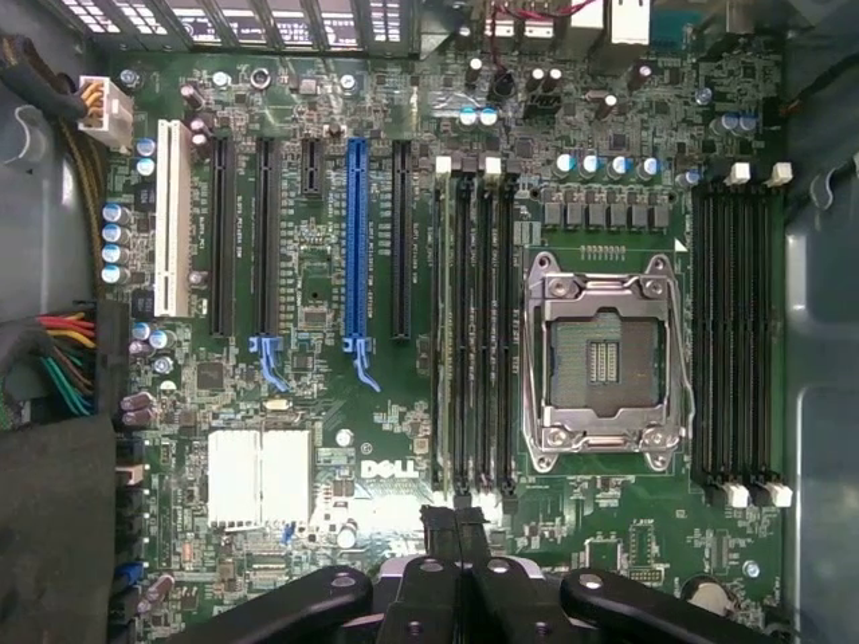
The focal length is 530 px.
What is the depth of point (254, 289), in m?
0.244
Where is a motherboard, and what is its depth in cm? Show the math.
Position in the image: (412, 285)
Edges: (132, 343), (778, 327)
Apparent size = √((778 − 132)² + (343 − 327)²) = 646 px
Actual size ≈ 30.4 cm
Depth = focal length × actual size ÷ apparent size = 530 × 30.4 ÷ 646 = 24.9 cm
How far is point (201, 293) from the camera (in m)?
0.244
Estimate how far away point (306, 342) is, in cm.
24.7
